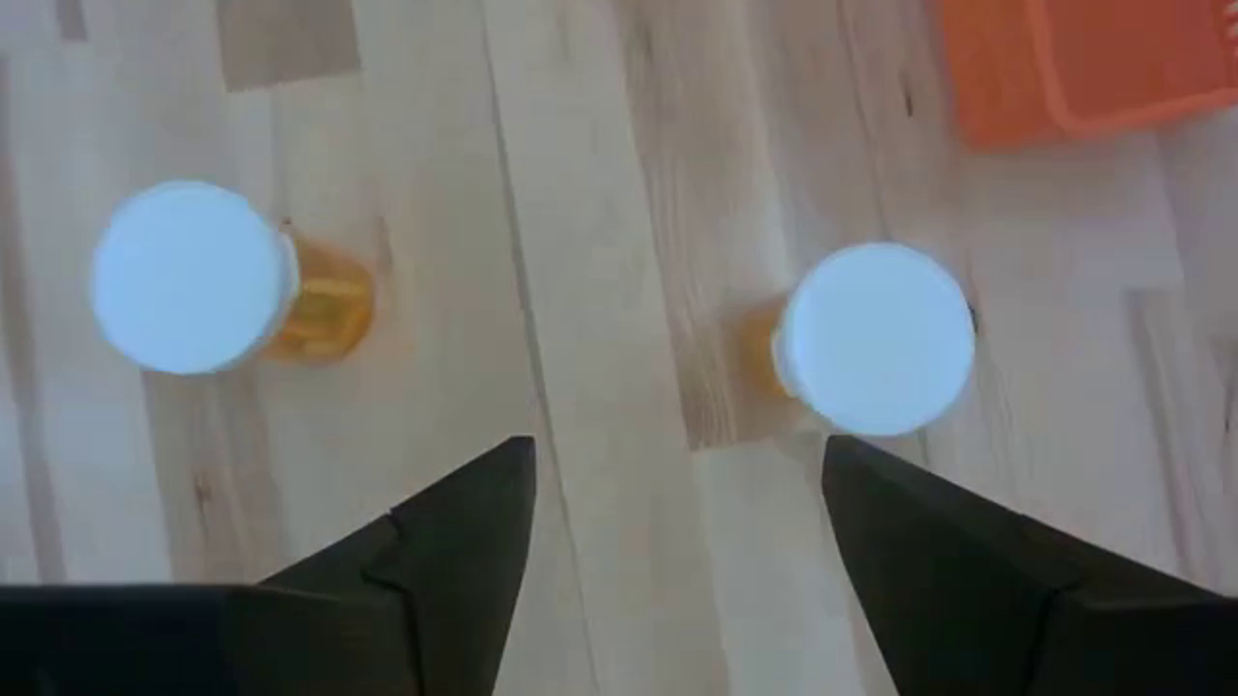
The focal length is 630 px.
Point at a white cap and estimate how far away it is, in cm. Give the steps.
Location: (196, 263)
Edges: (103, 236), (279, 325)
Size in pixels = √((279 - 103)² + (325 - 236)²) = 197 px
Actual size ≈ 4.5 cm
Distance = focal length × actual size / size in pixels = 630 × 4.5 / 197 = 14.4 cm
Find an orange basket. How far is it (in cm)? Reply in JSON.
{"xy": [1072, 68], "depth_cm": 20.7}
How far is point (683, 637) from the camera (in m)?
0.21
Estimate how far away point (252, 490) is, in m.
0.21
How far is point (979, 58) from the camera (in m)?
0.18
